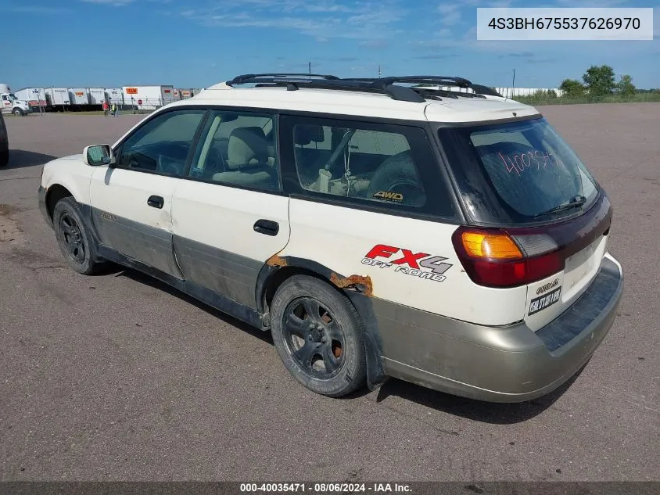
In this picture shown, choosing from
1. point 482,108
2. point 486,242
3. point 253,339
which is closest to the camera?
point 486,242

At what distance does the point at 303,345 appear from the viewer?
351cm

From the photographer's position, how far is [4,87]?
55.9 meters

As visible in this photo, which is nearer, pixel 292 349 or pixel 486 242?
pixel 486 242

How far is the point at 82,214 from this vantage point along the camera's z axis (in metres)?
5.03

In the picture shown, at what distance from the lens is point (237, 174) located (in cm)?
369

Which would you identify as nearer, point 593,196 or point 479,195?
point 479,195

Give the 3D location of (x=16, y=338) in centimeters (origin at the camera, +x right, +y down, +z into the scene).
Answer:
(-235, 68, 410)

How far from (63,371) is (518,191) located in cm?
307

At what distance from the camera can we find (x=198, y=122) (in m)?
4.03

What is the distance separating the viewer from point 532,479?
2.65 meters

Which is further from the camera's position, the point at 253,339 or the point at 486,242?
the point at 253,339

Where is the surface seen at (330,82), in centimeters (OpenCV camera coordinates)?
(0, -109, 360)

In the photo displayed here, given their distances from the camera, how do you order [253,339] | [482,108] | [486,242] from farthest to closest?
[253,339] → [482,108] → [486,242]

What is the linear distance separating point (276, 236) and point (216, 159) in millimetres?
930

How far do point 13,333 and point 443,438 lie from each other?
3.29 m

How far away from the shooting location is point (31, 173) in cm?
1207

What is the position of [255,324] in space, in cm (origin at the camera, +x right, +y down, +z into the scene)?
(-50, 52, 369)

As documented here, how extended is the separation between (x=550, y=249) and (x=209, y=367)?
230 centimetres

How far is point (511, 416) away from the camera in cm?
316

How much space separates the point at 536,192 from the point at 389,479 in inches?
64.3

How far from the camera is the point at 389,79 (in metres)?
3.40

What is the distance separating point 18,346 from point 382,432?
2.74 meters
